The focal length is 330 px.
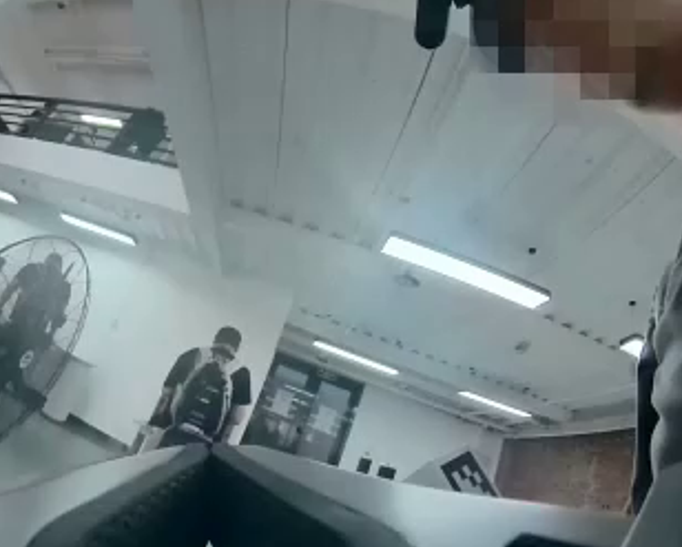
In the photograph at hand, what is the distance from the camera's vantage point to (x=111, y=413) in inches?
109.23

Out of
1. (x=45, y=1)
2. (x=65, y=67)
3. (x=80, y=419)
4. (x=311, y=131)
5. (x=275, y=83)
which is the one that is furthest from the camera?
(x=65, y=67)

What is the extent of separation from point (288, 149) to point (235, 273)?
1.990m

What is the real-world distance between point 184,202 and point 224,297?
4.327 ft

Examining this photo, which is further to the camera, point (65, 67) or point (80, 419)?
point (65, 67)

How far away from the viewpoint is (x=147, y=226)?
3502 millimetres

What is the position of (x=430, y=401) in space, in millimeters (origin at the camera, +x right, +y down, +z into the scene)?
(1610, 2145, 5866)

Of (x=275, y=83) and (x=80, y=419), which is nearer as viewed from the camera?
(x=275, y=83)

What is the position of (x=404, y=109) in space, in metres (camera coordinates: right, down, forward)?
(0.388, -0.885, 1.846)

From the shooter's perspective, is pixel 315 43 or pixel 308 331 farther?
pixel 308 331

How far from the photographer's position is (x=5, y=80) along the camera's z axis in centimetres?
344.1

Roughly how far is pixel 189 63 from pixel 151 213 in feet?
5.956

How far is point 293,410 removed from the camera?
5.335 metres

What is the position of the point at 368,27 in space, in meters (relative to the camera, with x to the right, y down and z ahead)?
(0.214, -1.156, 1.474)

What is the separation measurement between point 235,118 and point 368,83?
2.975 feet

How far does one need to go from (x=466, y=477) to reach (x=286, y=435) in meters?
5.548

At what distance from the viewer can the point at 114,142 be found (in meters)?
3.131

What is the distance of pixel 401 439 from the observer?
564.0 cm

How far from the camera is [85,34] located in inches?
148.96

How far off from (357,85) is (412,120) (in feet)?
1.202

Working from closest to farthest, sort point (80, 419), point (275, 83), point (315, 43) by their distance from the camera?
point (315, 43)
point (275, 83)
point (80, 419)

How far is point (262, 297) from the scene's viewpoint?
3820 mm

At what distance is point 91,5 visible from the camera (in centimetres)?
341.2
